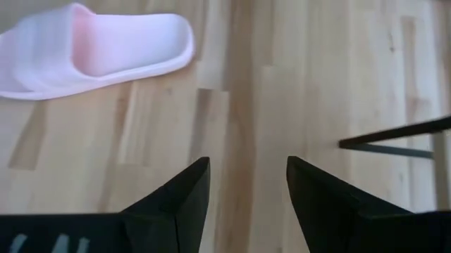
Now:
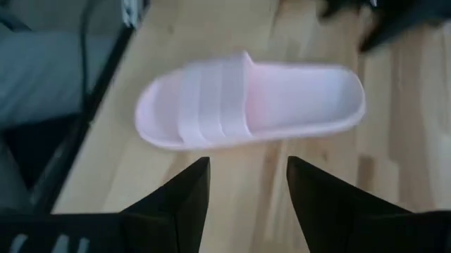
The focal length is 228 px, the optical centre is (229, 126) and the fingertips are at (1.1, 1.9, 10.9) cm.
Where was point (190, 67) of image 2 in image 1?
[24, 21]
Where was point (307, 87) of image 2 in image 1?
[145, 32]
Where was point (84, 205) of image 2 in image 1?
out of view
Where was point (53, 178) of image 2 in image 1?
out of view
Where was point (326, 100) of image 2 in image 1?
[161, 42]
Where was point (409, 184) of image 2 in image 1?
[237, 108]
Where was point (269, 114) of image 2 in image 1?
[112, 58]
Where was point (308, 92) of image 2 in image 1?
[146, 36]
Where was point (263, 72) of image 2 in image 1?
[104, 20]
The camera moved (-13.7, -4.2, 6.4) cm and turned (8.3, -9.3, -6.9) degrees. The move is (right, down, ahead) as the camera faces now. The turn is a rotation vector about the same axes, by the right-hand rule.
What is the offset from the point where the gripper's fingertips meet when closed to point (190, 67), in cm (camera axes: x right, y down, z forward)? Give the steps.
Match in image 1: (24, 21)
Lens distortion: small
Corrected for the turn = (24, 21) rotated by (-8.3, 9.3, 6.9) degrees = (101, 50)
Parallax in x = 101 - 190 = -89 px
Pixels from centre = 101 - 229 = -128 px
Depth = (focal length * move right - pixels from centre * move ahead) / parallax = (228 * (-13.7) - (-128) * 6.4) / (-89) = (-3123.6 - (-819.2)) / (-89) = -2304.4 / (-89) = 25.9 cm
Right of the camera = (x - centre x) * depth / focal length = (190 - 229) * 25.9 / 228 = -4.4 cm
Down from the camera = (y - centre y) * depth / focal length = (67 - 126) * 25.9 / 228 = -6.7 cm
From the fingertips = (right, down, depth) - fingertips = (-4.4, -6.7, 25.9) - (1.1, 1.9, 10.9) = (-5.5, -8.6, 15.0) cm
Between the fingers? no
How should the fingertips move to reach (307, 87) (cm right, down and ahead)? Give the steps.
Match in image 1: (145, 32)
Lens distortion: small
Corrected for the turn = (145, 32) rotated by (-8.3, 9.3, 6.9) degrees = (197, 65)
Parallax in x = 197 - 307 = -110 px
Pixels from centre = 197 - 229 = -32 px
Depth = (focal length * move right - pixels from centre * move ahead) / parallax = (228 * (-13.7) - (-32) * 6.4) / (-110) = (-3123.6 - (-204.8)) / (-110) = -2918.8 / (-110) = 26.5 cm
Right of the camera = (x - centre x) * depth / focal length = (307 - 229) * 26.5 / 228 = 9.1 cm
Down from the camera = (y - centre y) * depth / focal length = (87 - 126) * 26.5 / 228 = -4.5 cm
From the fingertips = (right, down, depth) - fingertips = (9.1, -4.5, 26.5) - (1.1, 1.9, 10.9) = (8.0, -6.4, 15.6) cm
Between the fingers? no
